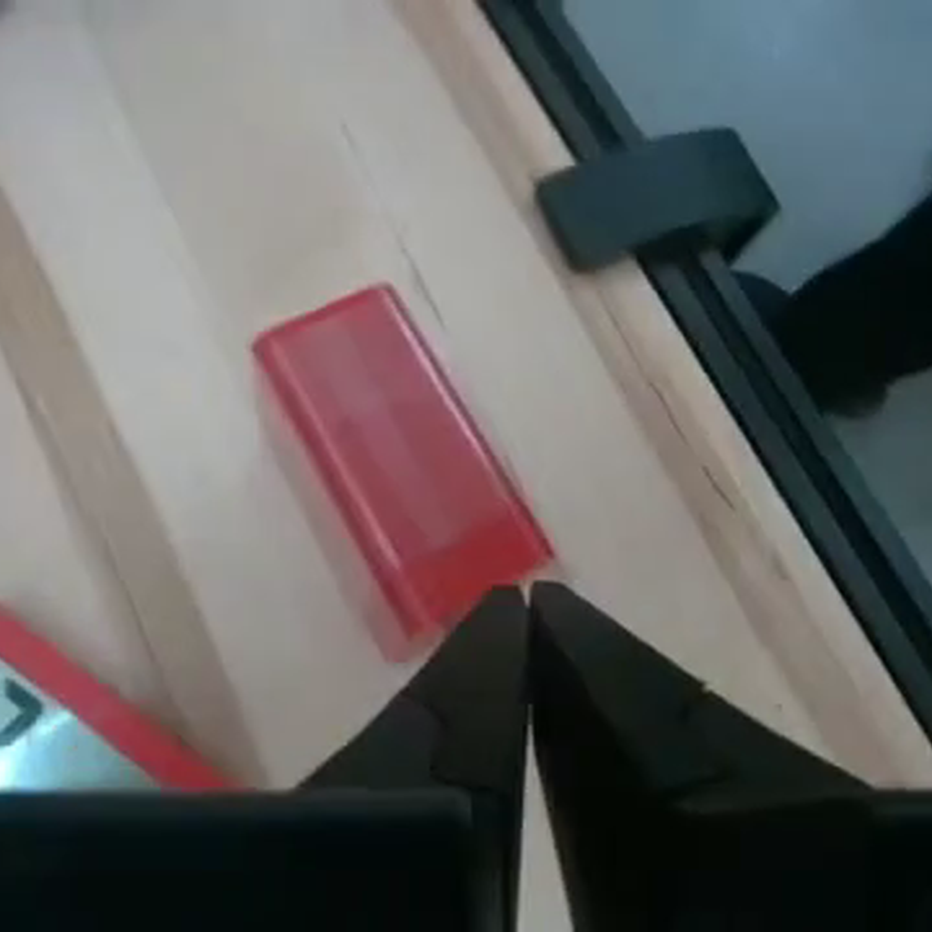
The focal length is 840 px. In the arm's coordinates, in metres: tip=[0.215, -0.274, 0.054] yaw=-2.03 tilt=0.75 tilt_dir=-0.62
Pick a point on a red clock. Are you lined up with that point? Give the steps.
Red clock: at (6, 739)
Spot straight below the gripper: (460, 691)
Gap right in the image ≈ -0.080 m
Gap up in the image ≈ -0.012 m
Image right, in the arm's axes = (cos(yaw), sin(yaw)) = (cos(-2.03), sin(-2.03)) = (-0.443, -0.896)
Image up, in the arm's axes = (-sin(yaw), cos(yaw)) = (0.896, -0.443)
Move = gap right × image right + gap up × image up = -0.080 × (-0.443, -0.896) + (-0.012) × (0.896, -0.443) = (0.025, 0.077) m
Target = tip + move = (0.215, -0.274) + (0.025, 0.077) = (0.240, -0.197) m
Length of the move = √(0.025² + 0.077²) = 0.081 m
Lined up (within 0.02 m)? 0.081 ≥ 0.02, so no
